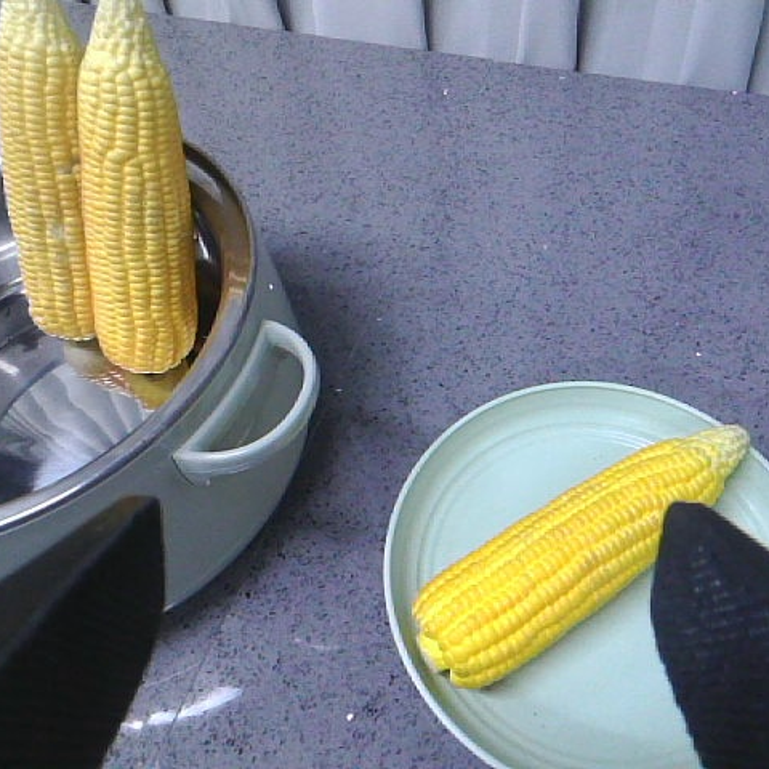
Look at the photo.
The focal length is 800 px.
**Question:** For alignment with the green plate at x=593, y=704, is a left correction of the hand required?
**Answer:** No.

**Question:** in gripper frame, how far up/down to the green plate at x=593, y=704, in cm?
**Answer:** Down: 19.2 cm.

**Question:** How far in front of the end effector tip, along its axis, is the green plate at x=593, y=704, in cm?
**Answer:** 16.8 cm.

